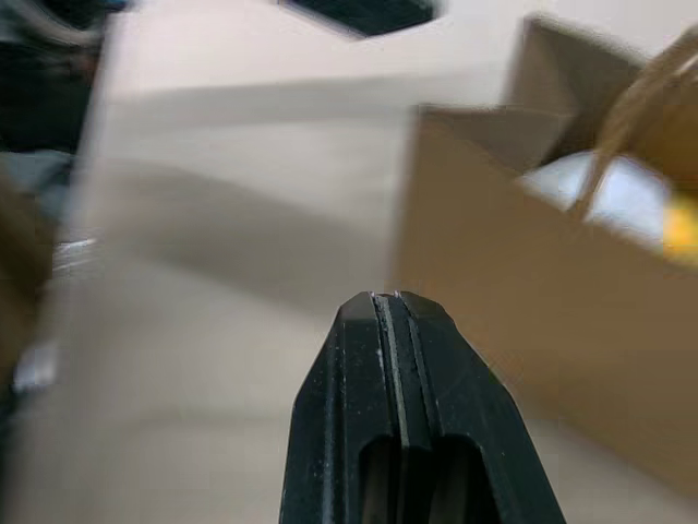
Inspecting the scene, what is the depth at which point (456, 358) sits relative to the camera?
2.62 inches

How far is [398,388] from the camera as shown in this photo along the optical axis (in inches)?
2.43

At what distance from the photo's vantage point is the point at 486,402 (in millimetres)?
61

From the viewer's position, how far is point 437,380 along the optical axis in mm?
62

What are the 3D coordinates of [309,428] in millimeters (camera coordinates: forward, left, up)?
(59, 5, -23)

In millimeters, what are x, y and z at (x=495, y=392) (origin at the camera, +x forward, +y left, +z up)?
(63, -23, -19)

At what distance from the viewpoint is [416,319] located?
0.074 metres

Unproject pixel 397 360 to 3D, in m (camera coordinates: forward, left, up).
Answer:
(0.066, -0.008, -0.015)

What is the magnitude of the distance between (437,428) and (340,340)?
0.068 ft

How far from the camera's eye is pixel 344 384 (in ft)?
0.202

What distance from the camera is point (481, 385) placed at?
0.208 feet

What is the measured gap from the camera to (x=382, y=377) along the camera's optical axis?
2.48 inches

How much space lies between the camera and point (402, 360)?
2.60 inches
